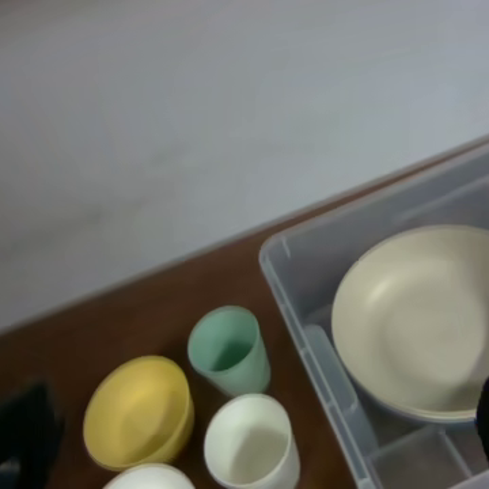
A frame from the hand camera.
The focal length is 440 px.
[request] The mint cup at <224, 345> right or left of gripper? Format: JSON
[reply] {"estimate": "left"}
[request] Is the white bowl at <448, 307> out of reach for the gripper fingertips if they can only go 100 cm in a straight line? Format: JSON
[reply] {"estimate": false}
